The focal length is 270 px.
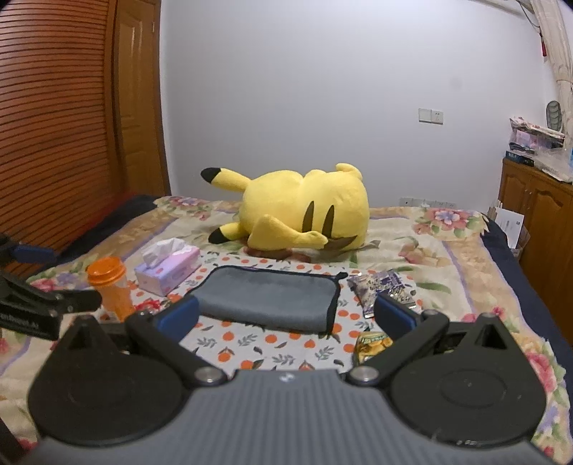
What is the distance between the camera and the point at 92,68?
67.3 cm

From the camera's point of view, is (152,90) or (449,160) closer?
(449,160)

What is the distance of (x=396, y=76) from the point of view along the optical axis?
4.467 ft

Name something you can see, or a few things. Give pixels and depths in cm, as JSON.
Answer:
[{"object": "orange-capped bottle", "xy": [109, 286], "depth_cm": 38.9}, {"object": "yellow plush toy", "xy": [301, 211], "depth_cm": 73.5}, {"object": "lilac tissue box", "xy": [168, 268], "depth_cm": 55.7}]

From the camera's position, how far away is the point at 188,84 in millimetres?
1697

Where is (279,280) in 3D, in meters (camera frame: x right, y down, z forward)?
(-0.020, 0.103, 0.600)

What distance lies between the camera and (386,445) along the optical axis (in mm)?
33

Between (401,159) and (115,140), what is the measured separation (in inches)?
64.17

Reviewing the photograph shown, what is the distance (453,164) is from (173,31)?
2356 mm

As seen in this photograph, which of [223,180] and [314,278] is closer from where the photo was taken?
[314,278]

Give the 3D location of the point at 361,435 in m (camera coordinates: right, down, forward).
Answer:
(0.013, 0.036, 0.037)

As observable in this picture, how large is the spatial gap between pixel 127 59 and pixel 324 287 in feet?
6.47

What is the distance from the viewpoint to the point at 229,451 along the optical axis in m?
0.03

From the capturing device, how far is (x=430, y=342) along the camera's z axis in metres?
0.07

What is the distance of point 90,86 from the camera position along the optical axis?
0.70 metres

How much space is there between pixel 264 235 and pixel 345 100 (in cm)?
126.7

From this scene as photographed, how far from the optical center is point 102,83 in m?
0.76
